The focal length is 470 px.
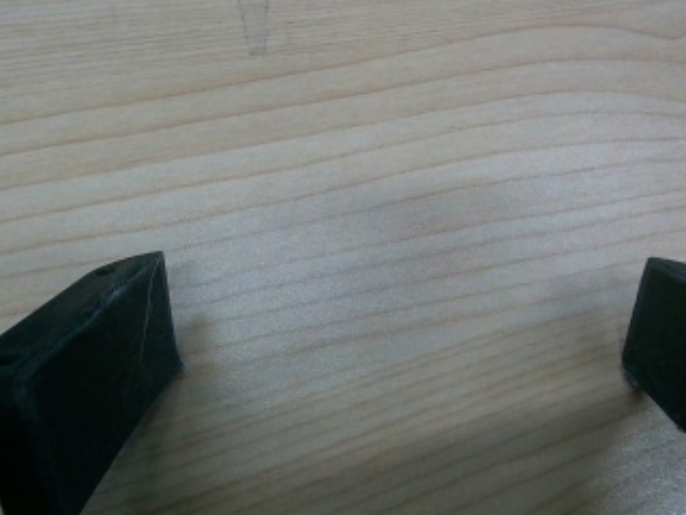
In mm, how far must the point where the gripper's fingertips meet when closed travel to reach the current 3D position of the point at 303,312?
30

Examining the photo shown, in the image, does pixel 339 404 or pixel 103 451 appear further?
pixel 339 404

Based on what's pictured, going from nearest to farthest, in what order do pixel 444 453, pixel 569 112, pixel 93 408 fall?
pixel 93 408
pixel 444 453
pixel 569 112

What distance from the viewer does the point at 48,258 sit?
5.49 inches

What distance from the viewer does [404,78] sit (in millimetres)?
168

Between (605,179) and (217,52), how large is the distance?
0.142 metres

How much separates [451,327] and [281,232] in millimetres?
57

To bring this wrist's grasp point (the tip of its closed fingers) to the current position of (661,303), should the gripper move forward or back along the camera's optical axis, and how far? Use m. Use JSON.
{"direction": "back", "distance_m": 0.028}

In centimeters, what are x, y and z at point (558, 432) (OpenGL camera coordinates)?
(5.4, -4.4, -11.5)

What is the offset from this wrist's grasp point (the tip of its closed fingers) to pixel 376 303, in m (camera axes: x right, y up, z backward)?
(-0.003, -0.005, -0.018)

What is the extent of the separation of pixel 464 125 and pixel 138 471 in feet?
0.452

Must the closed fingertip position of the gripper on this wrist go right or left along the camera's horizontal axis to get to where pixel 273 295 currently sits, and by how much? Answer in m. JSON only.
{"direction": "left", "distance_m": 0.033}

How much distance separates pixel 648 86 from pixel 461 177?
0.082 metres

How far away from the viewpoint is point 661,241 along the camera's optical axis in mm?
137

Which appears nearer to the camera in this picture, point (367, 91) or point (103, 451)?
point (103, 451)

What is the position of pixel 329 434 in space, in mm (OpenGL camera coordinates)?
(-3, -45, -117)

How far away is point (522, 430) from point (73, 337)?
3.99 inches

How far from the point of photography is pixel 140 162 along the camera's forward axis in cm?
15.3

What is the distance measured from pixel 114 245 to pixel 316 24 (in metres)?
0.110

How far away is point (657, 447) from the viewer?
113mm

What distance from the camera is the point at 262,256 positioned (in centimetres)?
13.8

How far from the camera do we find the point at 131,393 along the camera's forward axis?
0.260 feet

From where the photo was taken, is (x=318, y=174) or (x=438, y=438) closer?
(x=438, y=438)

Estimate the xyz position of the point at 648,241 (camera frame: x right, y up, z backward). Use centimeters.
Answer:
(9.2, 0.5, -13.7)

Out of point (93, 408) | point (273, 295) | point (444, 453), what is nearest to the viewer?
point (93, 408)

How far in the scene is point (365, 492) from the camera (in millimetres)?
111

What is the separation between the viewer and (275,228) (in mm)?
142
